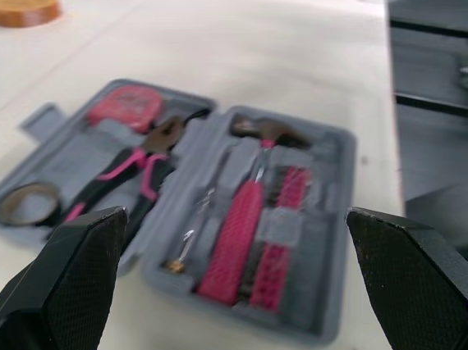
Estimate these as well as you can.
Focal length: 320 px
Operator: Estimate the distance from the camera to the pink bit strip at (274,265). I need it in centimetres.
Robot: 20.0
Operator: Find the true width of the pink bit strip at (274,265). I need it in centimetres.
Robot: 1.7
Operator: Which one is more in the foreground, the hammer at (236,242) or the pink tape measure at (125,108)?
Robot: hammer
